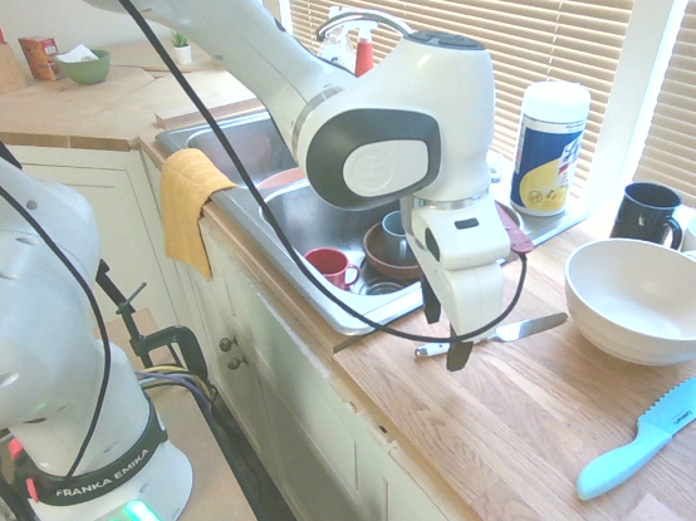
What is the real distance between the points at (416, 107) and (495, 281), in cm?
16.5
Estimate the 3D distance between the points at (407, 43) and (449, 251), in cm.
17.1
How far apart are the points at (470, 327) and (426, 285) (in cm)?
15.1
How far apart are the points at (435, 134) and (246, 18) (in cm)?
18.0
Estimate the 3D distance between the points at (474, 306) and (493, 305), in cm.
1.8
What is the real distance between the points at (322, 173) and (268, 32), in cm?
13.9
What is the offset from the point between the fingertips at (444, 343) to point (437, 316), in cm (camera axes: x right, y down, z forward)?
-0.4, -2.8, 2.9
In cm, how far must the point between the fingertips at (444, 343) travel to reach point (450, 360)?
5.8
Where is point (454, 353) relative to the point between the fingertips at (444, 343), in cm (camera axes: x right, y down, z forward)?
0.3, -0.1, -6.6
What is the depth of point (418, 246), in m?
0.559
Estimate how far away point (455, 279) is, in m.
0.432
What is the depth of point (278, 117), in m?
0.455
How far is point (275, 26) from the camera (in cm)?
42.1
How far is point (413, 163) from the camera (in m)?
0.388
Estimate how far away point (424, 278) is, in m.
0.594
